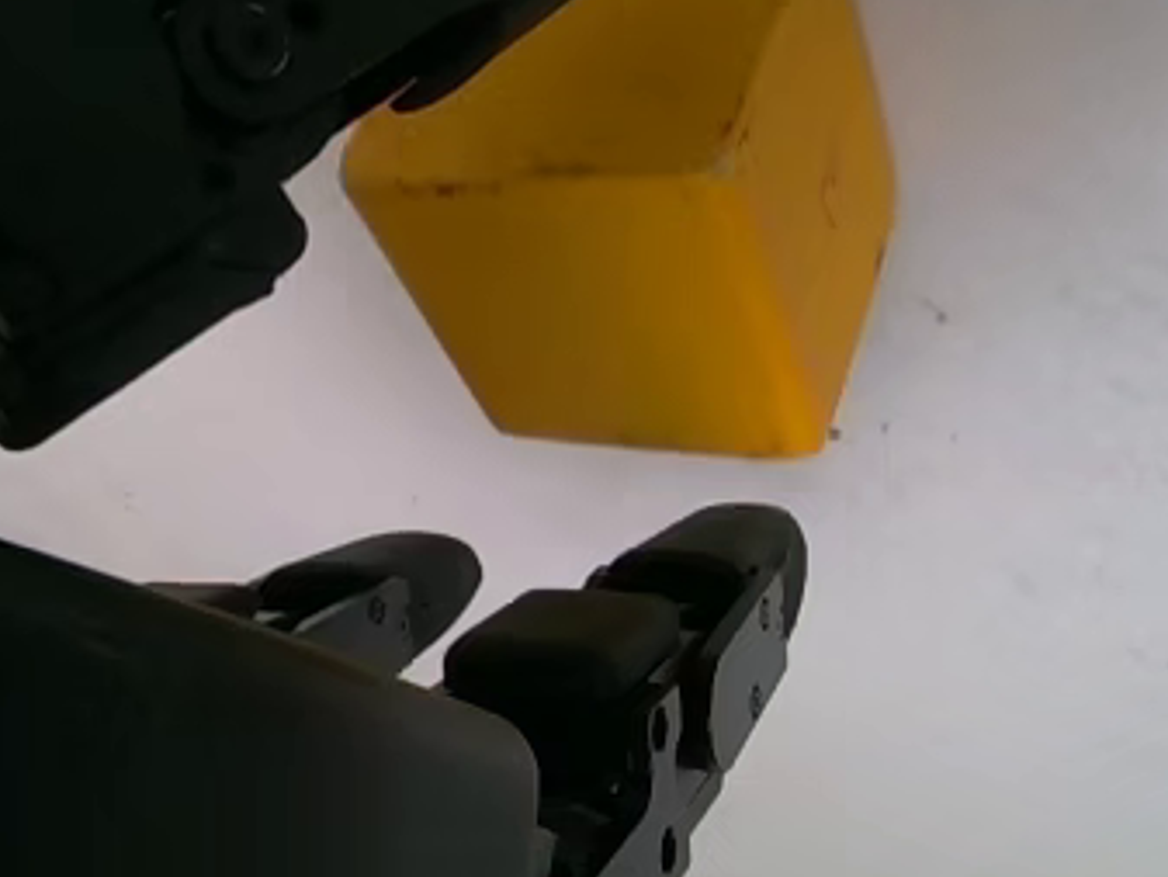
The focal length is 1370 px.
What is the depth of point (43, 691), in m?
0.064
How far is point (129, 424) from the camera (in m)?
0.363
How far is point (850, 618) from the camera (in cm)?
28.9
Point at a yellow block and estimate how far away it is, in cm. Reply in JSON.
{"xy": [642, 227], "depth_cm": 14.2}
